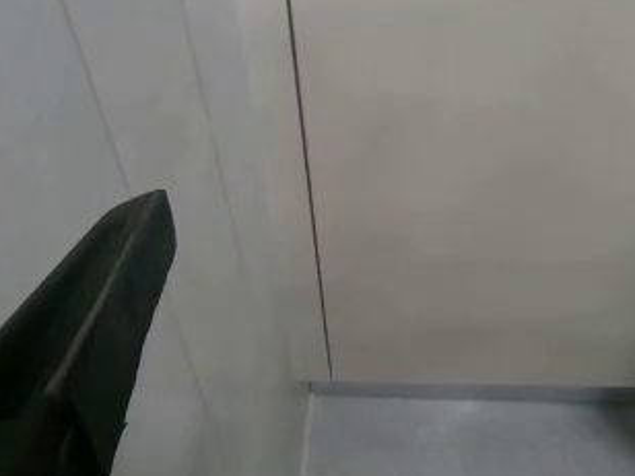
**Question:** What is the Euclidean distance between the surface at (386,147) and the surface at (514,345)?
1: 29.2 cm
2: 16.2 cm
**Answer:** 1

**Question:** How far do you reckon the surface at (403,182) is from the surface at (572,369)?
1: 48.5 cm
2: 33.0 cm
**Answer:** 2

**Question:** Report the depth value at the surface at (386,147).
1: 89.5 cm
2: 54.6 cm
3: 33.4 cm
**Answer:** 2

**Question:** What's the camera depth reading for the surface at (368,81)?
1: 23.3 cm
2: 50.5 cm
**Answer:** 2

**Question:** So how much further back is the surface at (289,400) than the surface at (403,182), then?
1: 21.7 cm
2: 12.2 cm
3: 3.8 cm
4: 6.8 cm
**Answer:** 2

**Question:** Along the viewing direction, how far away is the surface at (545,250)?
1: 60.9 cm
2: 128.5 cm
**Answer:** 1

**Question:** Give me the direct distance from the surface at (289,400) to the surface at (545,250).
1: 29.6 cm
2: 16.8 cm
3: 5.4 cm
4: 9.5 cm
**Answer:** 1

